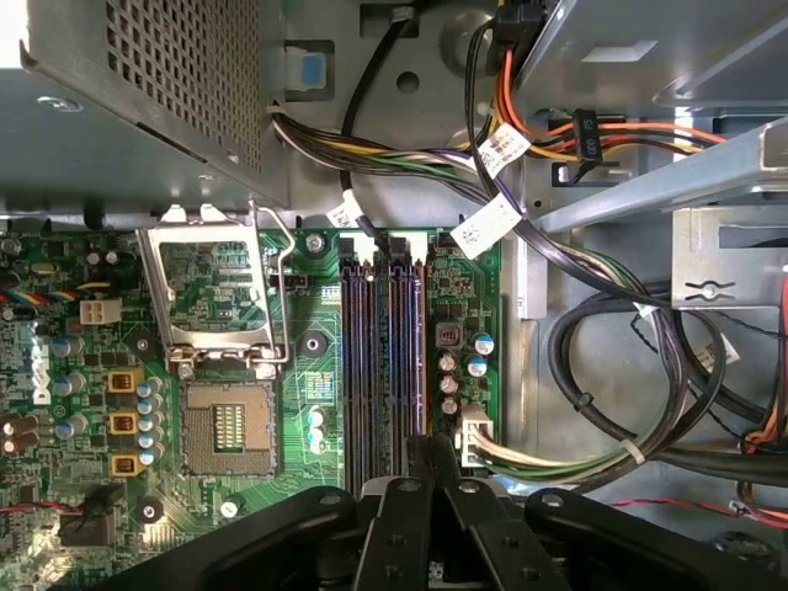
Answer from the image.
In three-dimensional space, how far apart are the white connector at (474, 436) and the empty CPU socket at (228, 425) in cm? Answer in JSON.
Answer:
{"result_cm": 10.7}
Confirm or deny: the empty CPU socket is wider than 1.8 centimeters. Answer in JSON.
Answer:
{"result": true}
